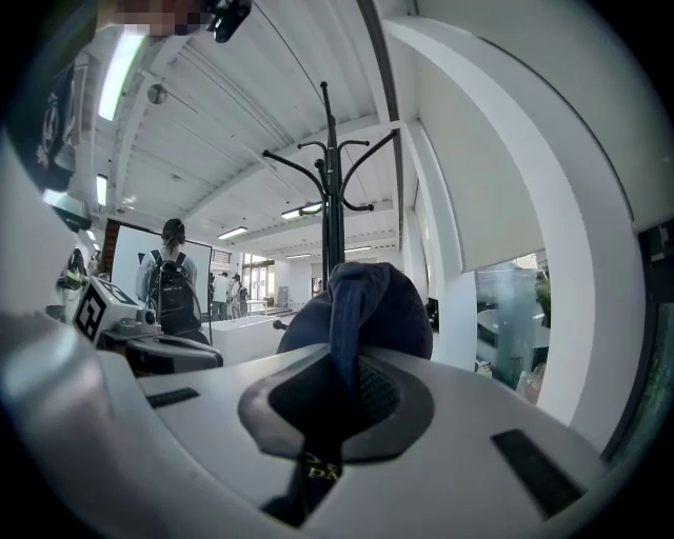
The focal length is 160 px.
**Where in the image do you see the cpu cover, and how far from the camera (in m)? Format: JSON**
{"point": null, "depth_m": null}

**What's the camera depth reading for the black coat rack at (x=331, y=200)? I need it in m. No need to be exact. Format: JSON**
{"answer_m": 0.4}

